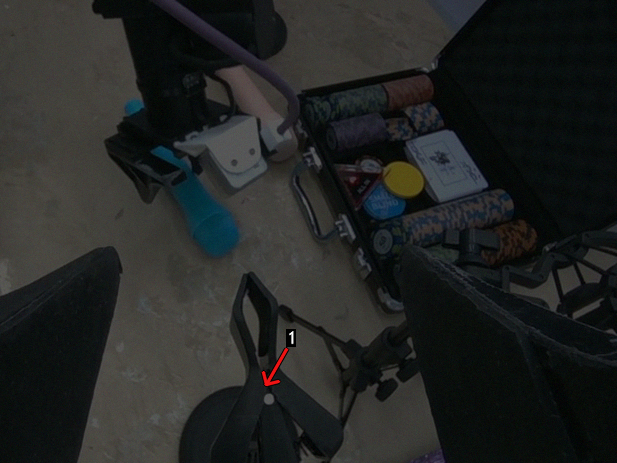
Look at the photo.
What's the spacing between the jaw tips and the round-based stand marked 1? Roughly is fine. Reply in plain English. Distance is 6 centimeters.
